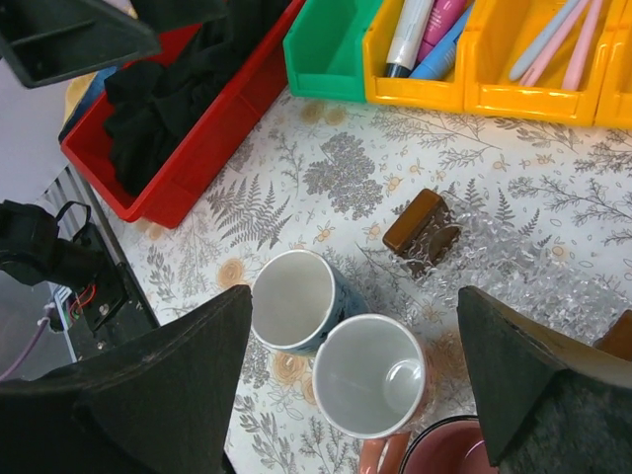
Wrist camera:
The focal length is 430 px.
The horizontal offset in the image from the tool tip to the pink toothbrush @ <531, 76> is 0.17 meters right.
Between the yellow bin @ <508, 22> and the dark pink mug @ <446, 449>, my fingertips are closest to the dark pink mug.
To bring the tool in line with the pink-lined mug @ <371, 374>, nudge it right.
The pink-lined mug @ <371, 374> sits 0.36 meters from the camera.
Along the gripper's pointing direction, the pink toothbrush @ <531, 76> lies ahead of the fingertips by 0.32 meters.
To be level with the blue mug @ <307, 298>, the gripper must still advance 0.13 meters.
